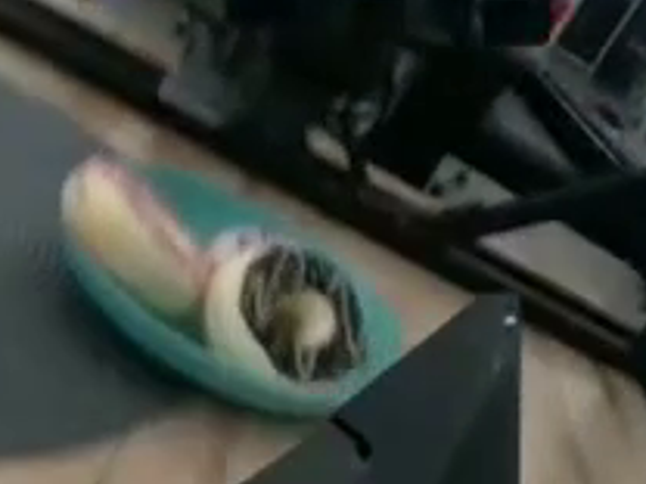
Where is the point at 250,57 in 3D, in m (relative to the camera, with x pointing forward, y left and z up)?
(0.787, 0.052, 0.140)

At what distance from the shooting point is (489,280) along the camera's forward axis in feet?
2.683

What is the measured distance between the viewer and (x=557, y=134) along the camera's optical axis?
3.874ft

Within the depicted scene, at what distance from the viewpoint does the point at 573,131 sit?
3.822ft

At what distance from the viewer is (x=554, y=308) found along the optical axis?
81.7 cm

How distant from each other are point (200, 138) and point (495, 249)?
255 millimetres

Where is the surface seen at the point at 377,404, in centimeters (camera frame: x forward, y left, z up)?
(8.0, -0.4, -1.3)

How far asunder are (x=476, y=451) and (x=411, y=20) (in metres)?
0.540

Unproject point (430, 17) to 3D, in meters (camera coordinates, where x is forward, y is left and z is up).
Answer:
(0.588, -0.062, 0.132)

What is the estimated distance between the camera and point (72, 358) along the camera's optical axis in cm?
46.8

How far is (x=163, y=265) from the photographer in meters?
0.511

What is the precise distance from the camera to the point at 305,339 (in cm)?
52.4

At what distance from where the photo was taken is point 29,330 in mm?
471

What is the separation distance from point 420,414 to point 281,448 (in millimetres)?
416

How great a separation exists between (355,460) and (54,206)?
51.9 cm

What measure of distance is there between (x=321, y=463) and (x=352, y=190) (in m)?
0.729

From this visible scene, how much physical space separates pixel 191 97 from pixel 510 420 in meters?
0.709

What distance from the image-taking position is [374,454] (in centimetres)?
7.2
